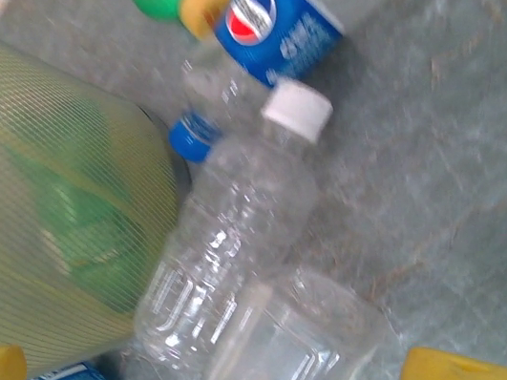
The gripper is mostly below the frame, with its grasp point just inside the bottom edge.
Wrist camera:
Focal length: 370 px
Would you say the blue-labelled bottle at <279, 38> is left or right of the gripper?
Right, no doubt.
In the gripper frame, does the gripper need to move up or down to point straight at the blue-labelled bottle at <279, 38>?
Shift up.
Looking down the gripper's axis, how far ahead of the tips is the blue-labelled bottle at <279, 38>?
Estimated 13 cm.
